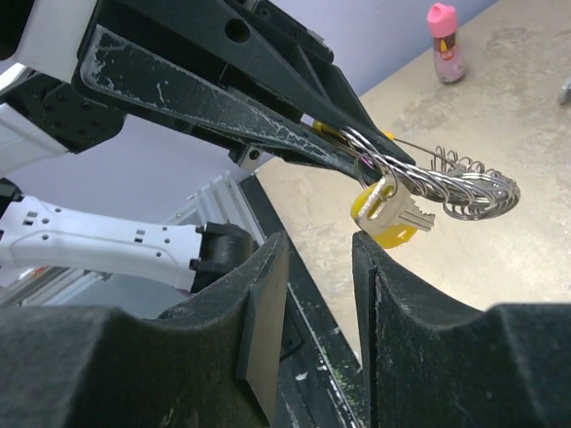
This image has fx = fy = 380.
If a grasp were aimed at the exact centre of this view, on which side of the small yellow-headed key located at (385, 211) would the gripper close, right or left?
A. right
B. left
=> B
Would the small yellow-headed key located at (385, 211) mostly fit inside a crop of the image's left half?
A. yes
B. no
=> B
